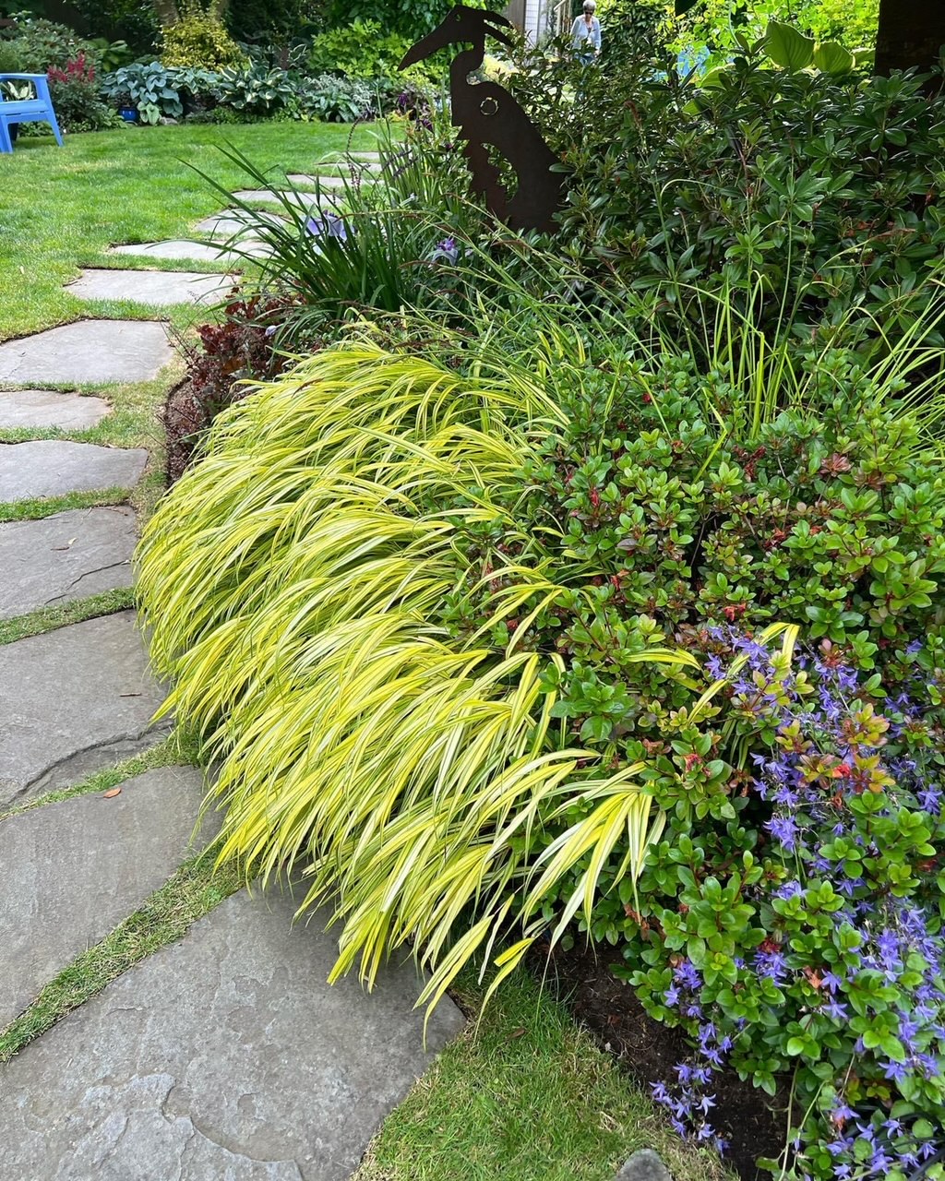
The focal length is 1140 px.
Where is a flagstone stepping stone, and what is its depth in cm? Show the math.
Position in the image: (150, 286)
Endpoints: (67, 286), (232, 286)
Size in the image = 232 - 67 = 165 px
Actual size ≈ 65.0 cm
Depth = focal length · actual size / size in the image = 1140 · 65.0 / 165 = 449.1 cm
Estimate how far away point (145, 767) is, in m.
2.747
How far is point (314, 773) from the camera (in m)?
2.526
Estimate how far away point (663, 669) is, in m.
2.434
